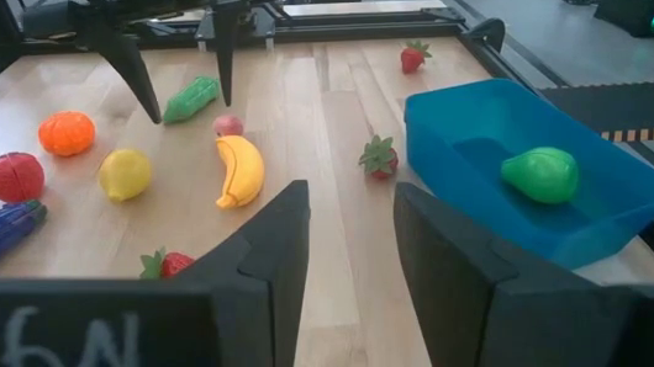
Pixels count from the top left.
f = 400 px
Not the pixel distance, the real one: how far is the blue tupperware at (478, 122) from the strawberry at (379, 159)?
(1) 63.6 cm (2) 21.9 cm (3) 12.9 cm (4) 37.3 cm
3
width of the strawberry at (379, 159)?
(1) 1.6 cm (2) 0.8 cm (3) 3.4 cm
3
